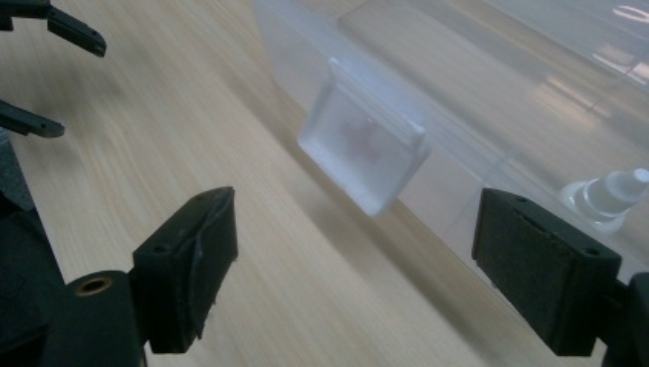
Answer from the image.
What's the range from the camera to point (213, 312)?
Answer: 20.9 cm from the camera.
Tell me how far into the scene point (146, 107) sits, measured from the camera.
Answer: Estimated at 29.1 cm.
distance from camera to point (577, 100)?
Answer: Looks like 26.0 cm.
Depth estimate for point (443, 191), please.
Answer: It's roughly 17.3 cm from the lens.
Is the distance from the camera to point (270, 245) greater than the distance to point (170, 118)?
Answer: no
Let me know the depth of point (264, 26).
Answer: Close to 23.4 cm.
